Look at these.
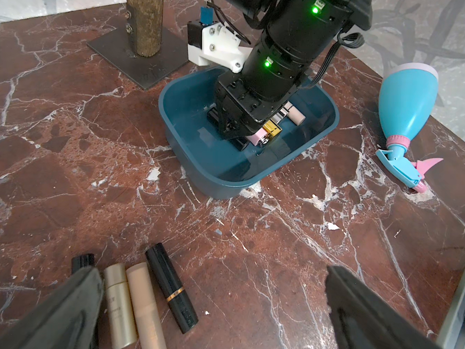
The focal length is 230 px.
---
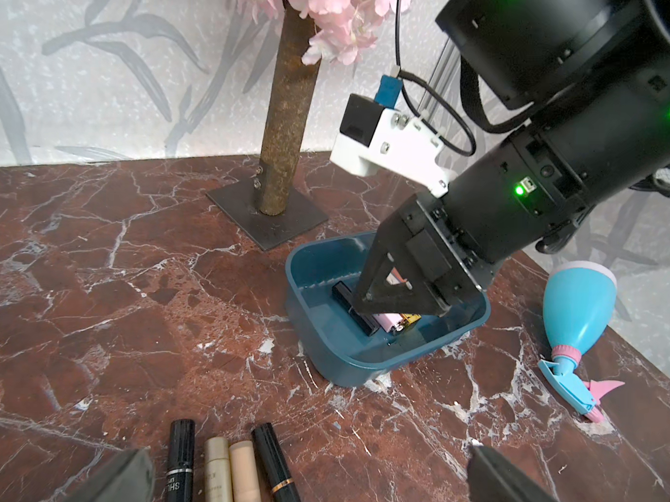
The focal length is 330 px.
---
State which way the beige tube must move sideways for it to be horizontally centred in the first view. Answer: right
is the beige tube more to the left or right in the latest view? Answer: left
